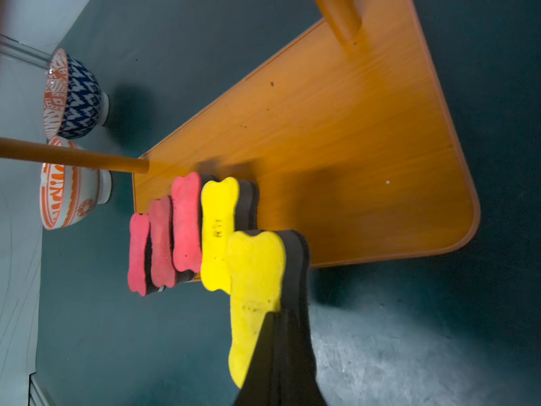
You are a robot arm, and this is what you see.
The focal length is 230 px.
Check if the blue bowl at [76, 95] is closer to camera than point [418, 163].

no

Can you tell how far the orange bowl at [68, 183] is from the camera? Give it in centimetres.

26.7 cm from the camera.

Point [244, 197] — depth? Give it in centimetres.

14.9 cm, roughly.

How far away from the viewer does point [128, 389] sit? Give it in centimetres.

The depth is 26.9 cm.

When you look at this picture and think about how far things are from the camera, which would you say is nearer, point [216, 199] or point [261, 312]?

Point [261, 312] is nearer the lens.

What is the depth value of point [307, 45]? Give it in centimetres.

It's 15.6 cm away.

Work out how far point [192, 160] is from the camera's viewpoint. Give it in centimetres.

Point [192, 160] sits about 21.6 cm away.

